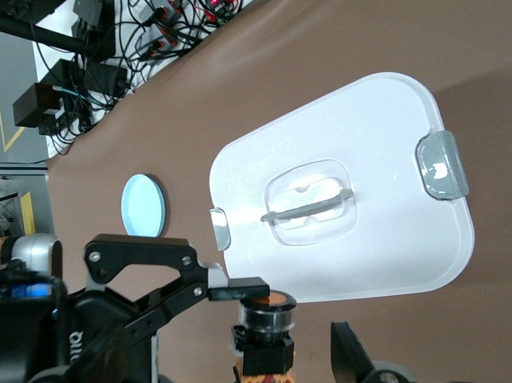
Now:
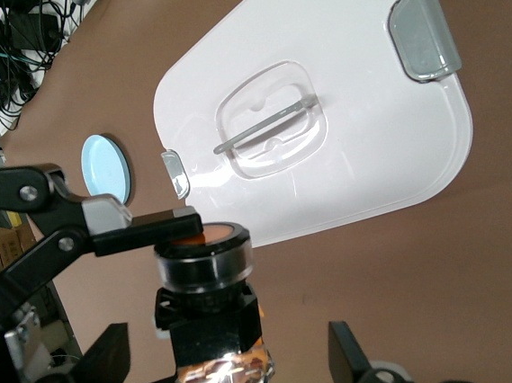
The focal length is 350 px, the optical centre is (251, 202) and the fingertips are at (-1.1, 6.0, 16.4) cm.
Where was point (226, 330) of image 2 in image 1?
[274, 358]
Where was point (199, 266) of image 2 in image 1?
[265, 316]
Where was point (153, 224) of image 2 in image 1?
[242, 287]
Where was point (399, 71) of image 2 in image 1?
[420, 187]
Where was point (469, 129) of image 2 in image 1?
[471, 241]
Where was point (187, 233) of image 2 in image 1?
[260, 295]
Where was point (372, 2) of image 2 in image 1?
[405, 132]
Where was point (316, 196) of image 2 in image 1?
[340, 270]
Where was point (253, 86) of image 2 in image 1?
[300, 172]
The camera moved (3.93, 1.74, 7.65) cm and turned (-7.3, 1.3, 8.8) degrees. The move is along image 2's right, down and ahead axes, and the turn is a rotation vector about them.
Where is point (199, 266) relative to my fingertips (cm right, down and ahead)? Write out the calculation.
Same point in image 1: (265, 316)
Lens distortion: small
Without the rotation = (265, 316) rotated by (7.3, -1.3, -8.8) degrees = (270, 266)
Disparity in x = 270 - 199 = 71 px
Pixels from centre = 270 - 251 = 19 px
Depth = (focal length * move right - pixels from centre * move ahead) / disparity = (350 * 3.93 - 19 * 7.65) / 71 = (1375.5 - 145.35) / 71 = 1230.15 / 71 = 17.3 cm
Right of the camera = (x - centre x) * depth / focal length = (199 - 251) * 17.3 / 350 = -2.6 cm
Down from the camera = (y - centre y) * depth / focal length = (266 - 202) * 17.3 / 350 = 3.2 cm
From the fingertips = (right, down, depth) - fingertips = (-2.6, 3.2, 17.3) - (-1.1, 6.0, 16.4) = (-1.5, -2.8, 0.9) cm
Between the fingers? no
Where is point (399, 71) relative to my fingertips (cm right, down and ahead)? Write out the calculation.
Same point in image 1: (420, 187)
Lens distortion: small
Without the rotation = (420, 187) rotated by (7.3, -1.3, -8.8) degrees = (406, 117)
Disparity in y = 117 - 71 = 46 px
Pixels from centre = 117 - 202 = -85 px
Depth = (focal length * move down - pixels from centre * move ahead) / disparity = (350 * 1.74 - (-85) * 7.65) / 46 = (609 - (-650.25)) / 46 = 1259.25 / 46 = 27.4 cm
Right of the camera ≈ 11.7 cm
Down from the camera ≈ -10.4 cm
From the fingertips = (right, down, depth) - fingertips = (11.7, -10.4, 27.4) - (-1.1, 6.0, 16.4) = (12.8, -16.4, 11.0) cm
Between the fingers? no
